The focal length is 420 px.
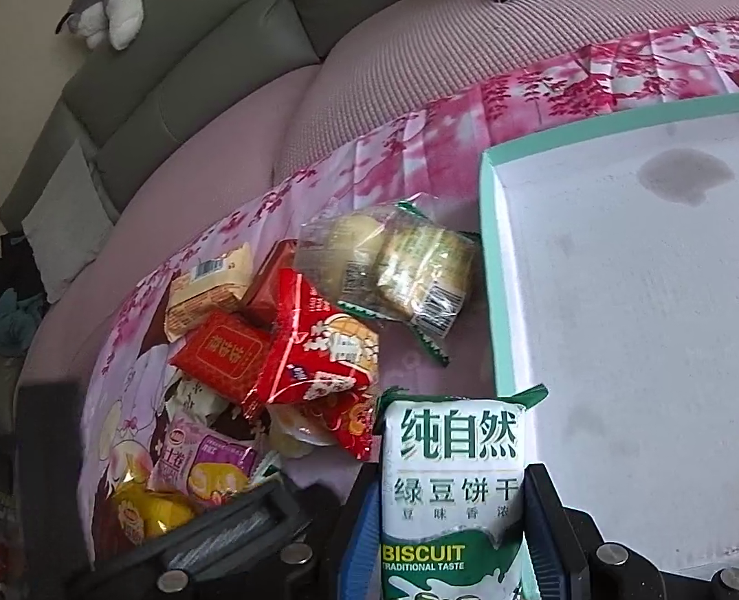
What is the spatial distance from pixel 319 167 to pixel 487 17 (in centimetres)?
27.9

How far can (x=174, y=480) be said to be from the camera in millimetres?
238

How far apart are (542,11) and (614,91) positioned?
0.707 feet

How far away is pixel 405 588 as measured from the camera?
0.093 metres

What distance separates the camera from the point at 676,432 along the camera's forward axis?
128 millimetres

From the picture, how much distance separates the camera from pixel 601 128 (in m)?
0.207

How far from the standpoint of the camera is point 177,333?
0.367 metres

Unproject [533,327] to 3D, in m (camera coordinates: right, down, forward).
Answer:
(0.078, 0.012, 0.191)

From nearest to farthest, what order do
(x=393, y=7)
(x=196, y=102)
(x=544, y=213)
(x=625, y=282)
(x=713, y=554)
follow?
(x=713, y=554) < (x=625, y=282) < (x=544, y=213) < (x=393, y=7) < (x=196, y=102)

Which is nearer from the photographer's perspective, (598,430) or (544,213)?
(598,430)

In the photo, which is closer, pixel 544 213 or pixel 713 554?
pixel 713 554

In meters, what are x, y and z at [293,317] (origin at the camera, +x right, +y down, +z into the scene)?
(-0.035, 0.008, 0.196)

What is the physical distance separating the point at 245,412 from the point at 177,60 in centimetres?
106.9

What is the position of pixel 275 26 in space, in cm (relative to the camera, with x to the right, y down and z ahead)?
(-25.4, -65.7, 84.4)

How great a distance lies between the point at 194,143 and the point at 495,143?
0.851 meters

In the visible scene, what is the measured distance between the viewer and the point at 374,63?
1.679ft

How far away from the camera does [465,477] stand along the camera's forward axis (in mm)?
99

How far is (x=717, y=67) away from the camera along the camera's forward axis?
214 mm

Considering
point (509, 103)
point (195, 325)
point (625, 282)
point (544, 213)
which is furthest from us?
point (195, 325)

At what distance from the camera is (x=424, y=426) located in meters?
0.104

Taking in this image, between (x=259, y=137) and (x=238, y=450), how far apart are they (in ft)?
1.904

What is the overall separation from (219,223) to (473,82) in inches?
13.00

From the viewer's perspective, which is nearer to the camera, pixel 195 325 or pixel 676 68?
pixel 676 68
